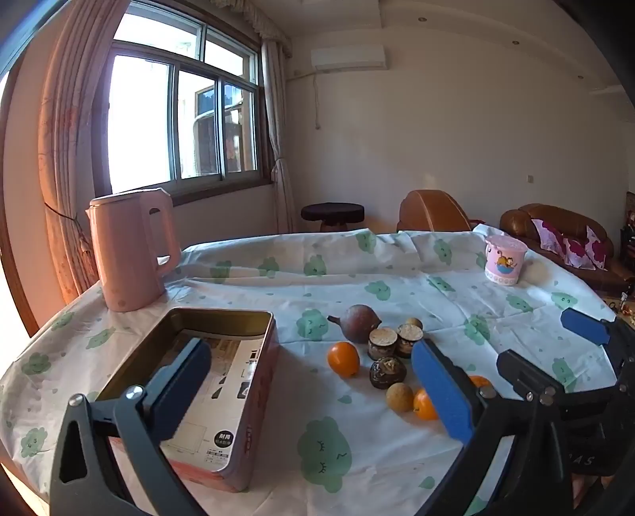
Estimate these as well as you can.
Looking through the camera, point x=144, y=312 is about 35.8 centimeters away.
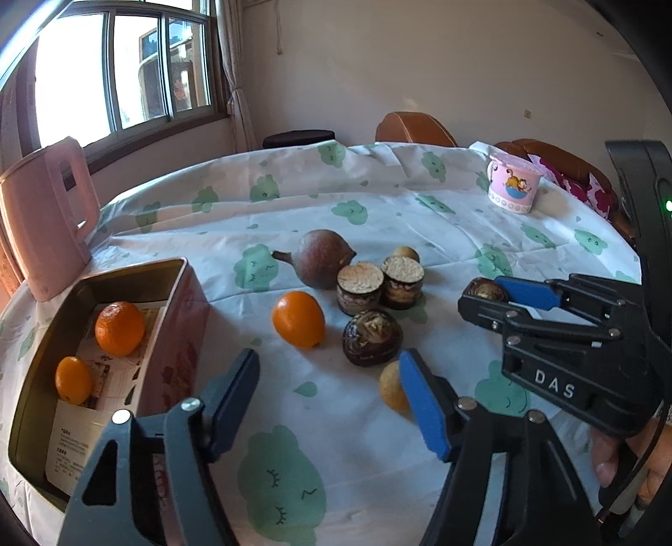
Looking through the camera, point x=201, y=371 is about 15.4 centimeters away.
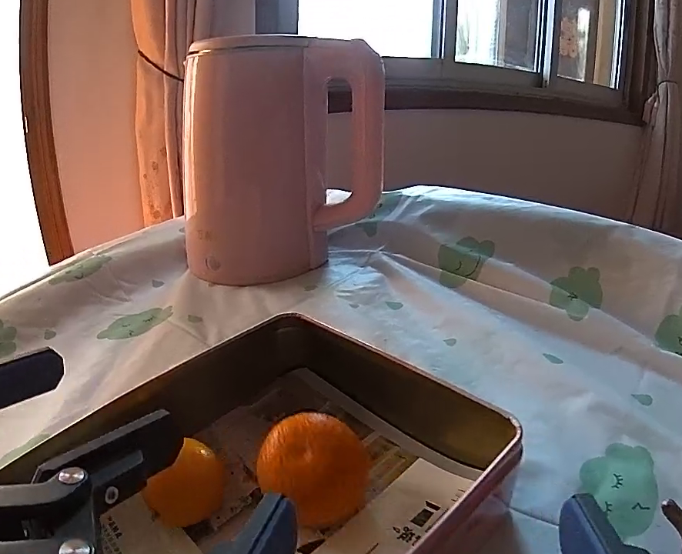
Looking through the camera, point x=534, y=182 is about 164.9 centimeters away.
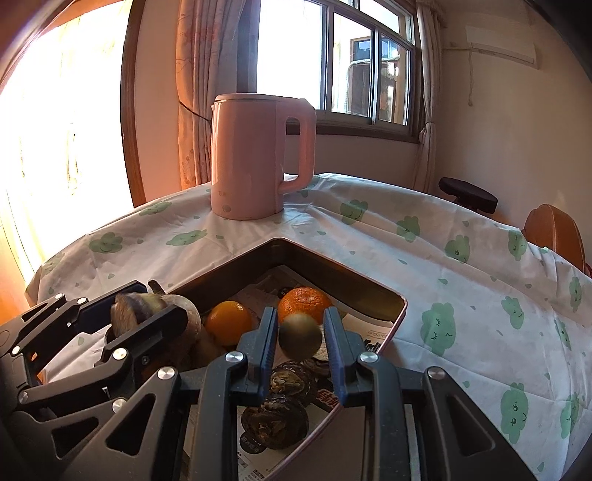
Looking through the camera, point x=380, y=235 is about 32.5 centimeters away.
